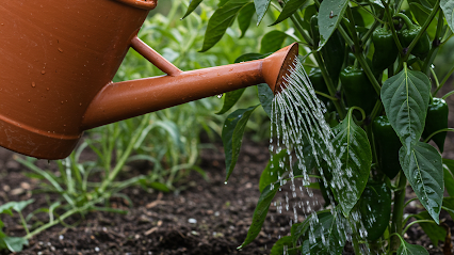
* **the green stalk located at (398,212) depth estimate (centimeters):** 106
* **the spot at pixel (180,248) depth (from camera) (centimeters):** 126
* **measured depth of the green leaf located at (352,162) (centimeters):** 96
* **the watering can spout located at (184,85) depth estimate (centimeters):** 94
